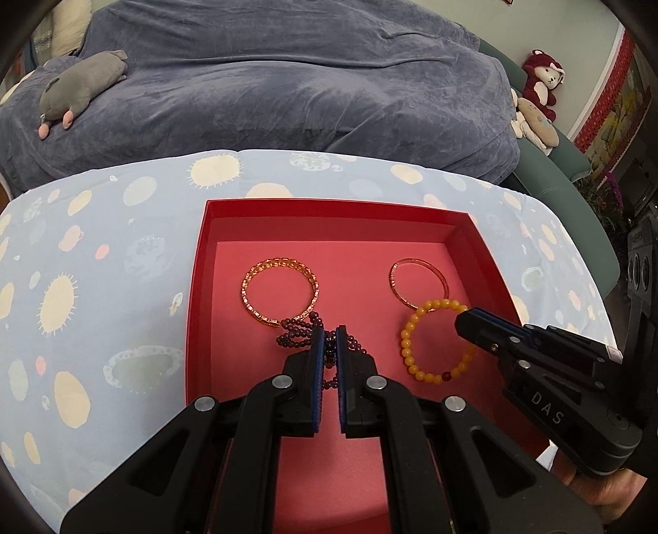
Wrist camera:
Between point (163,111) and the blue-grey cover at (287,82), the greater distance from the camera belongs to the blue-grey cover at (287,82).
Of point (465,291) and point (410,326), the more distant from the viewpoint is point (465,291).
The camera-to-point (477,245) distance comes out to 8 in.
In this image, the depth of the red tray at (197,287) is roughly 5 in.
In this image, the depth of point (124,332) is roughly 6 in.
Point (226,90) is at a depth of 21 in.
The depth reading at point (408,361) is 7 in.
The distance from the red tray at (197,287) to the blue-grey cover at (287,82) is 28 in.
